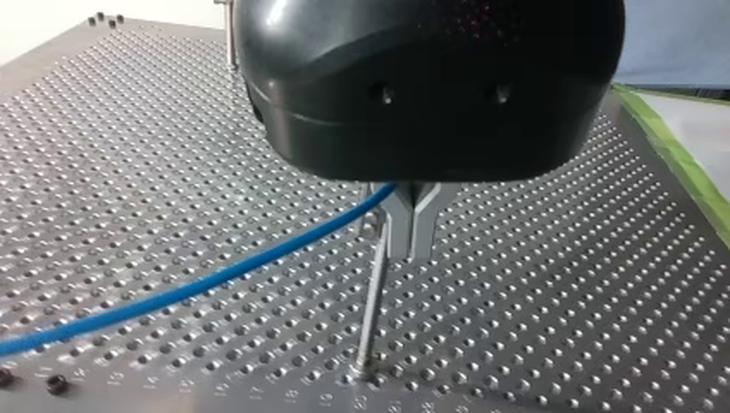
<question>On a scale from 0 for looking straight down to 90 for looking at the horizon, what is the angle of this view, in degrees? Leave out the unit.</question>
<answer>57</answer>
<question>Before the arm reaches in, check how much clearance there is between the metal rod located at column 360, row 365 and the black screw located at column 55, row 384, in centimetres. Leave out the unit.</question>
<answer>15.8</answer>
